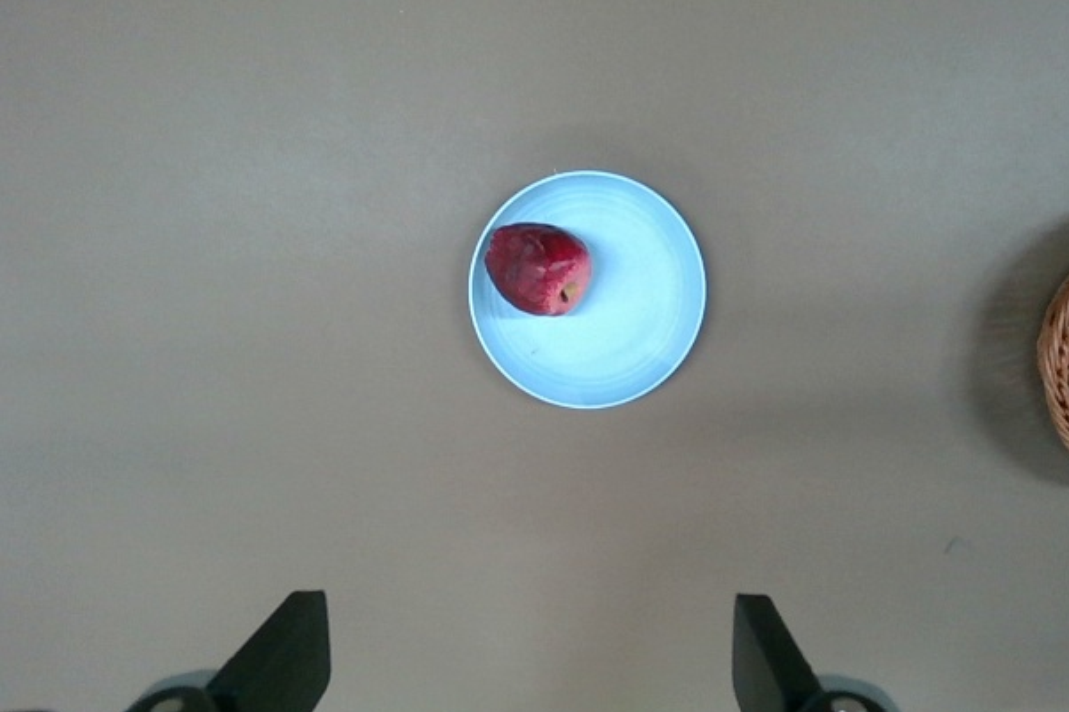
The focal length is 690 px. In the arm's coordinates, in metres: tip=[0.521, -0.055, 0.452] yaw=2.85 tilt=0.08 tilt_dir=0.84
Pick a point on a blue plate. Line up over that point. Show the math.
Blue plate: at (597, 357)
Where the gripper would land: (580, 363)
Gap right in the image ≈ 0.015 m
Gap up in the image ≈ 0.005 m
Image right, in the arm's axes = (cos(yaw), sin(yaw)) = (cos(2.85), sin(2.85)) = (-0.958, 0.287)
Image up, in the arm's axes = (-sin(yaw), cos(yaw)) = (-0.287, -0.958)
Move = gap right · image right + gap up · image up = 0.015 · (-0.958, 0.287) + 0.005 · (-0.287, -0.958) = (-0.016, 0.000) m
Target = tip + move = (0.521, -0.055) + (-0.016, 0.000) = (0.505, -0.055) m
Distance to move = √((-0.016)² + 0.000²) = 0.016 m
Already lined up (within 0.02 m)? 0.016 < 0.02, so yes
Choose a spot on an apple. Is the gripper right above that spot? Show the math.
Apple: at (538, 265)
Where the gripper would land: (580, 363)
Gap right in the image ≈ -0.028 m
Gap up in the image ≈ 0.087 m
Image right, in the arm's axes = (cos(yaw), sin(yaw)) = (cos(2.85), sin(2.85)) = (-0.958, 0.287)
Image up, in the arm's axes = (-sin(yaw), cos(yaw)) = (-0.287, -0.958)
Move = gap right · image right + gap up · image up = -0.028 · (-0.958, 0.287) + 0.087 · (-0.287, -0.958) = (0.002, -0.091) m
Target = tip + move = (0.521, -0.055) + (0.002, -0.091) = (0.523, -0.146) m
Distance to move = √(0.002² + (-0.091)²) = 0.091 m
Lined up (within 0.02 m)? 0.091 ≥ 0.02, so no
